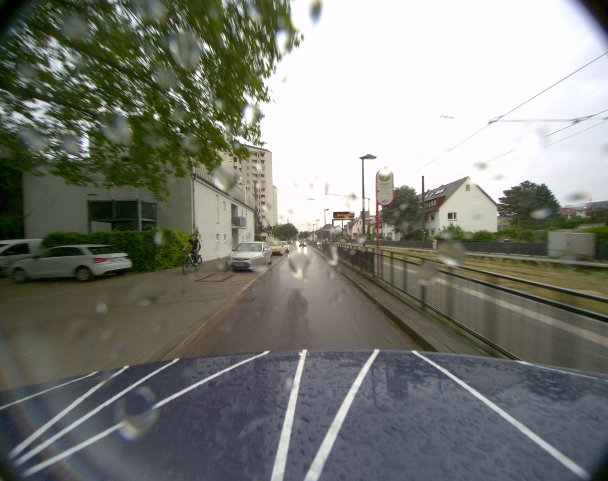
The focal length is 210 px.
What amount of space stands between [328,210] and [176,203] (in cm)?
1420

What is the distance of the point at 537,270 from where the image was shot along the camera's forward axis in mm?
9679

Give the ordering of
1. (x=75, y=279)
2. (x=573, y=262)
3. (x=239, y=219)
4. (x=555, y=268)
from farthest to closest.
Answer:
(x=239, y=219)
(x=573, y=262)
(x=555, y=268)
(x=75, y=279)

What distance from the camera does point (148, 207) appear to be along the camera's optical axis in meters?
12.8

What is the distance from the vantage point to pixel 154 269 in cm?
1033

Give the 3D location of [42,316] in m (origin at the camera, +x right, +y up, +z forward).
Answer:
(-5.89, -1.64, 4.79)

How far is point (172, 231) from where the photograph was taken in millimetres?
11575

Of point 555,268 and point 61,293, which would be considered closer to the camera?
point 61,293

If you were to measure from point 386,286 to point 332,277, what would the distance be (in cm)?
342

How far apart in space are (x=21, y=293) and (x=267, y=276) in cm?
813

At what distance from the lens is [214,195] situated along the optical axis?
55.2 ft

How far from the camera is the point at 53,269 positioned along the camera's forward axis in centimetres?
795

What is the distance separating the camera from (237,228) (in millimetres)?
20993

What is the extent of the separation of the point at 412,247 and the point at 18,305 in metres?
29.0

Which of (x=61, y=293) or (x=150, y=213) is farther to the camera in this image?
(x=150, y=213)

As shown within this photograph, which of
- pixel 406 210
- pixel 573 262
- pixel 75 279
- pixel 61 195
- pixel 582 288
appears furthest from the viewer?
pixel 406 210

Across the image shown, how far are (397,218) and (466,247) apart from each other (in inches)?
981

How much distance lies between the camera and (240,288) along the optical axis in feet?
24.7

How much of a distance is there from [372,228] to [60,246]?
73447 mm

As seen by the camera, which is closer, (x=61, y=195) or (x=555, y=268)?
(x=555, y=268)

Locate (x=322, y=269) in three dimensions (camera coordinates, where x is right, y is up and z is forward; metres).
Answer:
(0.97, -1.46, 11.80)

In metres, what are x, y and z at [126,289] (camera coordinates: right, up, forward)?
(-6.05, -1.56, 7.20)

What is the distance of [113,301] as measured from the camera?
5958 millimetres
